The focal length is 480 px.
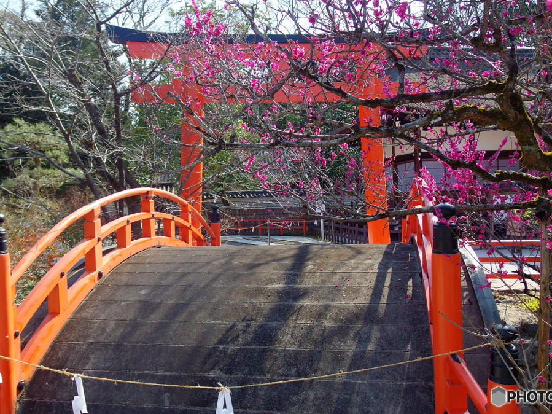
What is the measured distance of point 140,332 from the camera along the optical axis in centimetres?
402

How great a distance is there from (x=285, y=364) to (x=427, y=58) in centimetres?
252

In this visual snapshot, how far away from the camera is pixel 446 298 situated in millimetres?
2786

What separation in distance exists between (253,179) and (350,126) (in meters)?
3.37

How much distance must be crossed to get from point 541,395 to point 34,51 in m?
12.6

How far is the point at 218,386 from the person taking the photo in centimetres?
334

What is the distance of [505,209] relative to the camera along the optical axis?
105 inches

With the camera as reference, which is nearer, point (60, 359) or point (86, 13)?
point (60, 359)

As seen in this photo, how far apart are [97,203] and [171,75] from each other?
195 inches

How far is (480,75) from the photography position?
3.21 metres

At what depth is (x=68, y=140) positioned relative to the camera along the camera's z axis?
8062mm

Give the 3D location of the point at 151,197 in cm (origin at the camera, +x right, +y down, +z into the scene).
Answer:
(-160, -12, 622)

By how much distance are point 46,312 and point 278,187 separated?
270 centimetres

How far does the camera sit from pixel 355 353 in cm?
350

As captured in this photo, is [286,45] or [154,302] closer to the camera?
[154,302]

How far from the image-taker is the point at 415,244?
17.0ft

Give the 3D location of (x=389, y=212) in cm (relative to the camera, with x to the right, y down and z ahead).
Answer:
(75, 4, 315)

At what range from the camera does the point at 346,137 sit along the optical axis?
104 inches

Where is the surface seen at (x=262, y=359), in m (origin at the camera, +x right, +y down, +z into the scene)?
(-0.10, 1.13, 3.56)

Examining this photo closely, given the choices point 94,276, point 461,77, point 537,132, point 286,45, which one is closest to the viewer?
point 537,132

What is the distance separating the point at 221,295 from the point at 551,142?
10.1ft

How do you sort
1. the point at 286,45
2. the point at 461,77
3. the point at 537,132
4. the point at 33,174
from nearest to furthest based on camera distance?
the point at 537,132 < the point at 461,77 < the point at 286,45 < the point at 33,174

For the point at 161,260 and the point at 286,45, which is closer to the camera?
the point at 161,260
